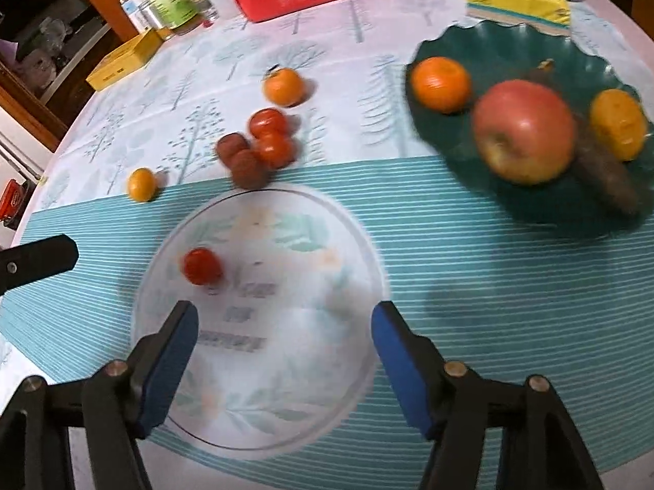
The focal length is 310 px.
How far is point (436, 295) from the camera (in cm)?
16.2
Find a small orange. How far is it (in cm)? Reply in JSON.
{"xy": [141, 184], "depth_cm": 28.3}
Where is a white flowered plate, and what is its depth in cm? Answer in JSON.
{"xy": [283, 362], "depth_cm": 17.7}
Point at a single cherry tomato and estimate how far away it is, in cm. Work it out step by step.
Position in the image: (201, 266)
Endpoints: (181, 261), (224, 273)
Apparent span = √((224 - 181)² + (273 - 261)²) = 45 px
Physical span ≈ 3.2 cm
Distance from the camera = focal length × physical span / apparent span = 310 × 3.2 / 45 = 22.0 cm
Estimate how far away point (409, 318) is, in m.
0.163
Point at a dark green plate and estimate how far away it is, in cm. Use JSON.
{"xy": [488, 40], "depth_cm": 21.8}
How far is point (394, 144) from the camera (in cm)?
22.3
